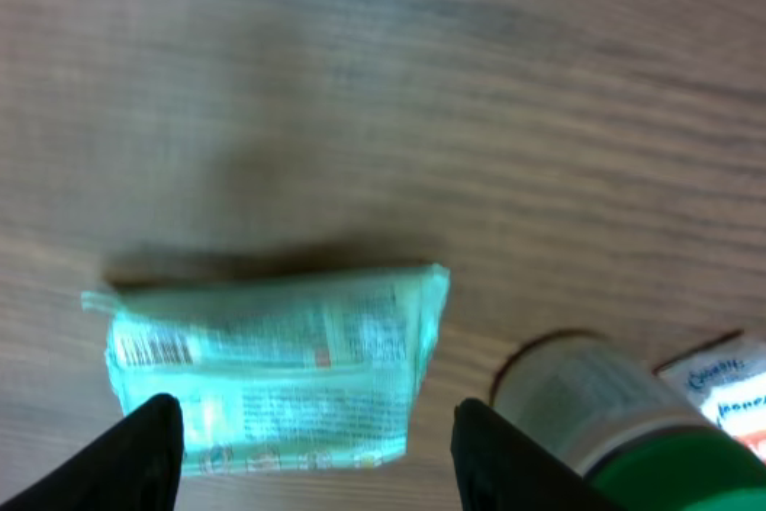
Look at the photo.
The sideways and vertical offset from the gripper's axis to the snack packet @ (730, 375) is 17.6 centimetres to the right and 6.3 centimetres down.
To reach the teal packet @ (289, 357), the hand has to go left.
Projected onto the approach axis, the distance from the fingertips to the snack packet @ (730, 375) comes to 9.0 centimetres.
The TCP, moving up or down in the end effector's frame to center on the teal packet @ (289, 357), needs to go 2.7 centimetres down.
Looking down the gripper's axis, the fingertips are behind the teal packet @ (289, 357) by 5.5 centimetres.
